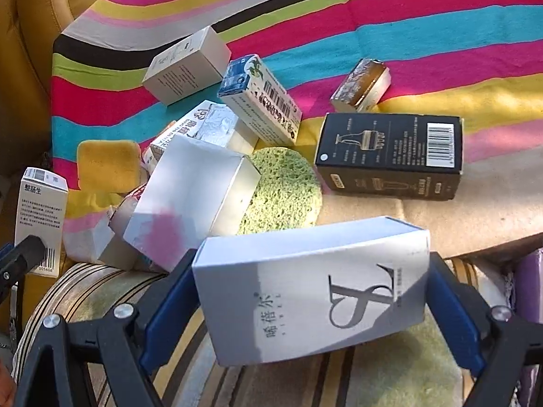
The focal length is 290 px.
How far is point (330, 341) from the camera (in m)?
0.090
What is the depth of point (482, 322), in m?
0.065
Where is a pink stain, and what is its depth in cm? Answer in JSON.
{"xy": [164, 240], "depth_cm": 16.1}
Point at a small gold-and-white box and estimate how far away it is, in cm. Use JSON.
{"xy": [362, 87], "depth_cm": 20.1}
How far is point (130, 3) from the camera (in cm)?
43.7
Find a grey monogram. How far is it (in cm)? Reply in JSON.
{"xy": [361, 300], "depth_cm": 9.3}
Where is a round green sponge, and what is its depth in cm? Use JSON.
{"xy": [284, 190], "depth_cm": 19.6}
